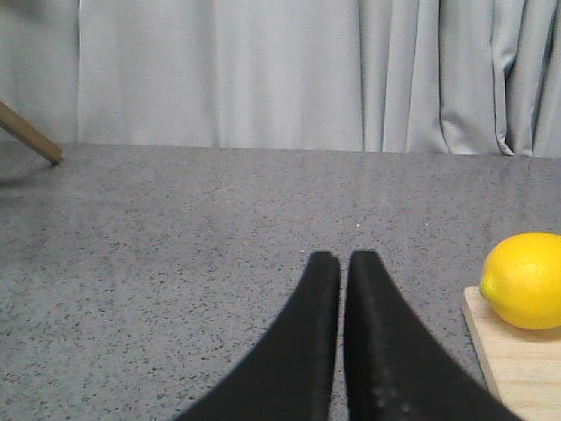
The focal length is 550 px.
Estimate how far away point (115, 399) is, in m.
0.352
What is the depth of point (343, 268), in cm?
49.2
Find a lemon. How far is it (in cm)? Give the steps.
Pixel: (542, 280)
Edge pixels: (539, 232), (539, 329)
Span in pixels = 329 − 232 = 97 px
True span ≈ 6.5 cm
Distance from the camera = focal length × true span ÷ span in pixels = 550 × 6.5 ÷ 97 = 36.9 cm
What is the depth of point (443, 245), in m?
0.540
